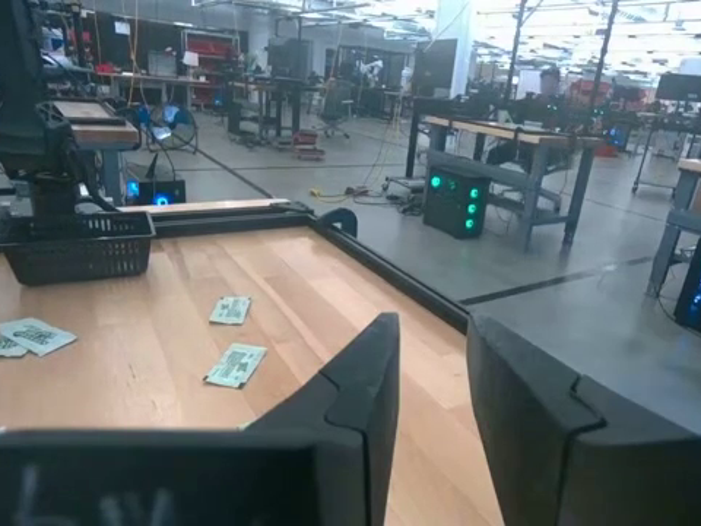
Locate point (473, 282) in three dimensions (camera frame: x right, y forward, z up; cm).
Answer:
(70.4, 264.8, -11.1)

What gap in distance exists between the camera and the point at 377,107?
4.74 m

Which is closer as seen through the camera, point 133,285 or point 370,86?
point 133,285

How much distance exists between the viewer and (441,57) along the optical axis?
3.55 meters

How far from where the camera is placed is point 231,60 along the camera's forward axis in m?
4.41

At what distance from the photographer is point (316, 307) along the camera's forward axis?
21.63 inches

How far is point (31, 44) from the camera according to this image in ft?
1.77

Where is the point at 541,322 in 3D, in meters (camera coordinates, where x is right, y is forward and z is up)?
(0.958, 2.311, -0.296)

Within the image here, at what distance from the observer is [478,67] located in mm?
3841

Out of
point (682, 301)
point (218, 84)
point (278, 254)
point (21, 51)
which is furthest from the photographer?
point (218, 84)

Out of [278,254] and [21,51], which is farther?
[278,254]

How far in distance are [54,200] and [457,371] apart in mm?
509

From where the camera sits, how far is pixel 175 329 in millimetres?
486

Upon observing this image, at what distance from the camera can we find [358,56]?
4.50 m

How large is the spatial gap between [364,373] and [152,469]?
0.04m

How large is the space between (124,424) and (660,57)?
15.632ft

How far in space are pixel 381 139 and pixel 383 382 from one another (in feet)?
16.11

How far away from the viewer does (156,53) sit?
404.4cm

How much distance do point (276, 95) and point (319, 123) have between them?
499 millimetres

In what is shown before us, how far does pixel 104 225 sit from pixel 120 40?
13.011ft

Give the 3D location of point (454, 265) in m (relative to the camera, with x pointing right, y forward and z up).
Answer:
(0.646, 2.877, -0.013)

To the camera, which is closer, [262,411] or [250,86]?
[262,411]

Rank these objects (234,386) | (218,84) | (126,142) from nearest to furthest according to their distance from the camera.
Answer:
1. (234,386)
2. (126,142)
3. (218,84)
